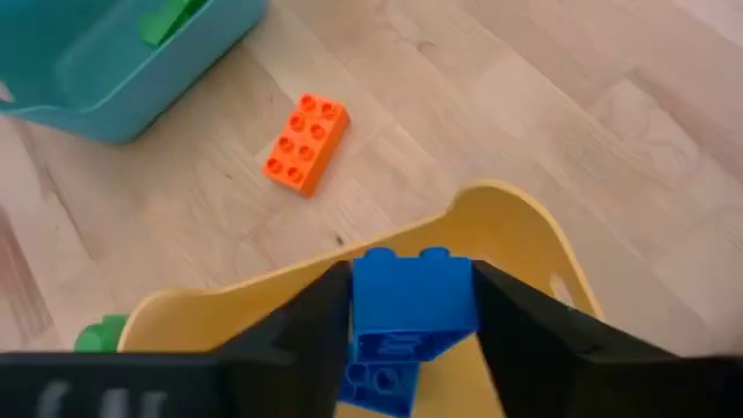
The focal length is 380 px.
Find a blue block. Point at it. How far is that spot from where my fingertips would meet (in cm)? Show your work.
Where the fingertips would meet: pixel (410, 275), depth ≈ 10.9 cm
Blue block: pixel (413, 295), depth ≈ 9.6 cm
Forward = object depth - fingertip depth = 9.6 - 10.9 = -1.3 cm
Right of the fingertips ≈ 0.0 cm
Down from the fingertips ≈ 0.3 cm
Total distance = √(forward² + right² + down²) = √((-1.3)² + 0.0² + 0.3²) = 1.3 cm
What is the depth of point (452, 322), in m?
0.09
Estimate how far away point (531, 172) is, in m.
0.23
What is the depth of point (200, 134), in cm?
28.3
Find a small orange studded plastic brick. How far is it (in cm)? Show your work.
Pixel: (310, 135)
Edge pixels: (285, 184), (329, 99)
Size in the image = √((329 - 285)² + (184 - 99)²) = 96 px
Real size ≈ 6.1 cm
Depth = focal length × real size / size in the image = 380 × 6.1 / 96 = 24.1 cm
